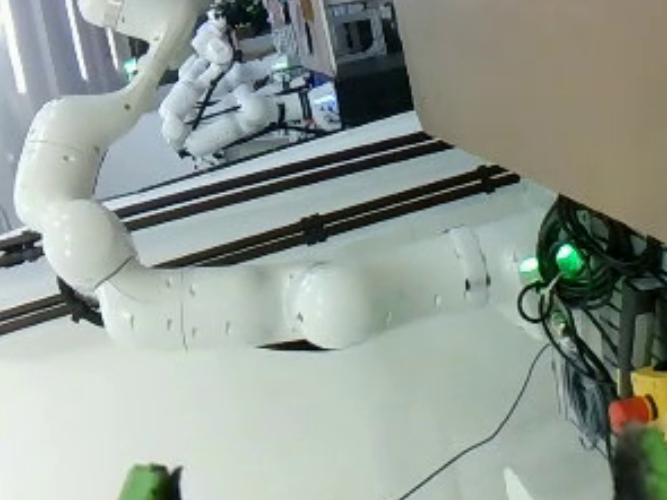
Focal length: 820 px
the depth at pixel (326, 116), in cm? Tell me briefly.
Pixel (326, 116) appears at a camera distance of 324 cm.
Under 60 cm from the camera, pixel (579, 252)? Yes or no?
No.
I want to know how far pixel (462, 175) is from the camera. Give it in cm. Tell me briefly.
The camera sees pixel (462, 175) at a depth of 179 cm.
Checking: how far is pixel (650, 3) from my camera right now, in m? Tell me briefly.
From the lens, pixel (650, 3) is about 0.50 m away.
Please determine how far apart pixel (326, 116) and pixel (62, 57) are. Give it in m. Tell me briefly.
Taking depth into account, pixel (326, 116) and pixel (62, 57) are 2.77 m apart.
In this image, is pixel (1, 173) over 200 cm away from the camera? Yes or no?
Yes.
